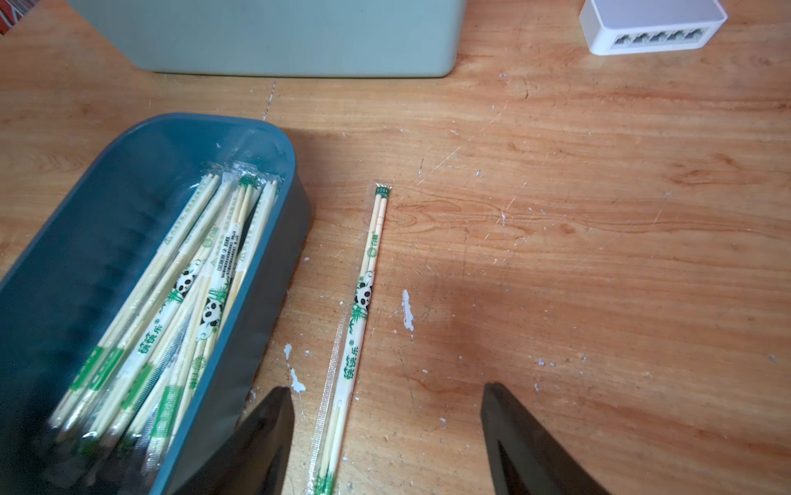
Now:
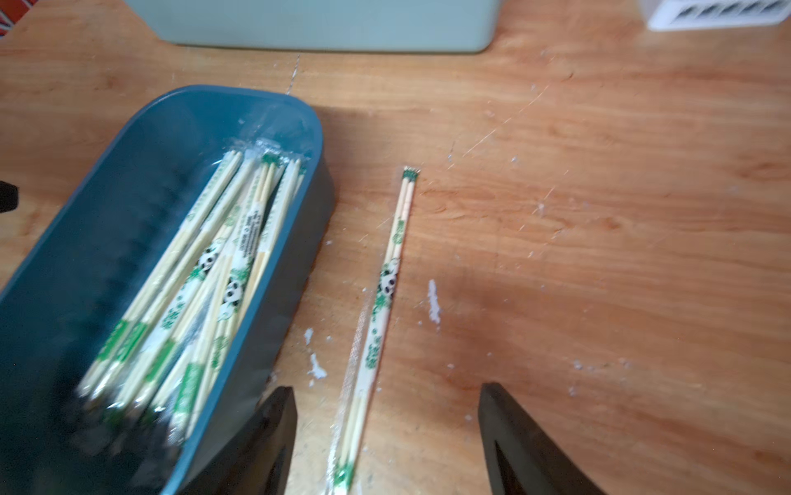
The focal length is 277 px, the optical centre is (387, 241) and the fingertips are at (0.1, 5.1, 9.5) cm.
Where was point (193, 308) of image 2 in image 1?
[170, 331]
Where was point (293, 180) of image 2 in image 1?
[270, 200]
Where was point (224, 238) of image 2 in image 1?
[202, 260]
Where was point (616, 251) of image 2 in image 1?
[572, 254]
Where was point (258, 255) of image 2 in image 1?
[236, 275]
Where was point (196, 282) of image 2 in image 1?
[174, 304]
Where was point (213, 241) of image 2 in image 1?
[191, 263]
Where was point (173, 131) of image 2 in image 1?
[150, 157]
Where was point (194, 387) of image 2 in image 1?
[172, 410]
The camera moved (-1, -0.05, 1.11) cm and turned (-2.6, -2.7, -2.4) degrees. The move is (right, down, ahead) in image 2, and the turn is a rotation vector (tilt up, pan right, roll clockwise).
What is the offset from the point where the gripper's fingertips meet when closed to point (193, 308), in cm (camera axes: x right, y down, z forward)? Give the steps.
Match in image 1: (170, 331)
Lens distortion: small
With the camera's turn undone = (170, 331) rotated by (2.6, 2.7, 2.4) degrees = (190, 306)
Parallax in x = 190 − 193 = -3 px, too small to triangulate
Estimated depth ≈ 21.0 cm
Right of the camera ≈ -14.8 cm
Down from the camera ≈ 4.8 cm
Offset = (right, down, depth) − fingertips = (-14.8, 4.8, 21.0) − (0.1, 5.1, 9.5) = (-14.9, -0.3, 11.5) cm
Is that point where the fingertips would close? no
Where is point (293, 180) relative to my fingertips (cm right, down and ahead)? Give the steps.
Match in image 1: (270, 200)
Lens distortion: small
With the camera's turn undone = (270, 200) rotated by (2.6, 2.7, 2.4) degrees = (286, 183)
Parallax in x = 286 − 293 = -7 px, too small to triangulate
Estimated depth ≈ 23.7 cm
Right of the camera ≈ -8.1 cm
Down from the camera ≈ -4.9 cm
Offset = (right, down, depth) − fingertips = (-8.1, -4.9, 23.7) − (0.1, 5.1, 9.5) = (-8.2, -10.0, 14.2) cm
Is that point where the fingertips would close? no
